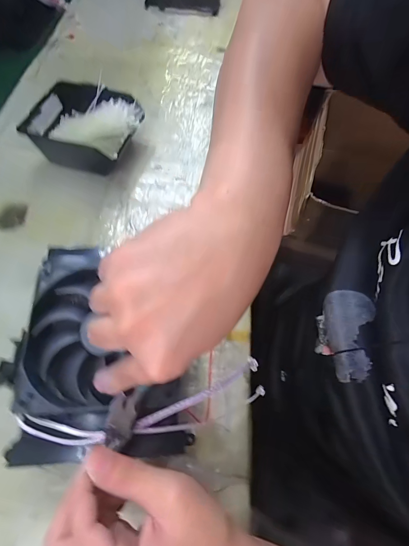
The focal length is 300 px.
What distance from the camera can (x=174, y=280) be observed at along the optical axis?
15.6 centimetres

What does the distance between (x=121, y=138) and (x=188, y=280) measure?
33.6 centimetres

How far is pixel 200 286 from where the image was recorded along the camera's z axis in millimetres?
159

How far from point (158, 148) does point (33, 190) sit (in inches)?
7.65

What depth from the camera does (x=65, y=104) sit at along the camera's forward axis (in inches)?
17.86

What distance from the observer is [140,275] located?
6.12 inches

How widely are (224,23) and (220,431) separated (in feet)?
2.654

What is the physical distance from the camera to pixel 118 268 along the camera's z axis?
15.8cm

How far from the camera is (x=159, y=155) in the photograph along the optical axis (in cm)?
46.3

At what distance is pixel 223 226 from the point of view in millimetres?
163

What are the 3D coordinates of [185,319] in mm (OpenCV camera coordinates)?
(-10, 25, 158)

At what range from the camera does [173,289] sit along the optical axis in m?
0.155

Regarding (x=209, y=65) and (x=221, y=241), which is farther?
(x=209, y=65)

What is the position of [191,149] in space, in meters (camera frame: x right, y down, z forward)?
(-0.021, -0.192, 0.465)

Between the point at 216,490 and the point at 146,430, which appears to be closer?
the point at 146,430

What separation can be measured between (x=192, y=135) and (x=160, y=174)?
3.80 inches

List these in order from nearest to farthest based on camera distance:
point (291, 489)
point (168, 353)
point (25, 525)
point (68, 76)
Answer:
point (168, 353), point (25, 525), point (291, 489), point (68, 76)

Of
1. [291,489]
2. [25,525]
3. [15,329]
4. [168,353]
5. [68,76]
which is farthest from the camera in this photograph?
[68,76]

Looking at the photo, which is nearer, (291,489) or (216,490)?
(216,490)

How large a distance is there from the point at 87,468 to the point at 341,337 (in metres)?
0.225

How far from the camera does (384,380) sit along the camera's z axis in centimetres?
22.1

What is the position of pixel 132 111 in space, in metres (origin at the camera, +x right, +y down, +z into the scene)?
(-0.101, -0.225, 0.417)
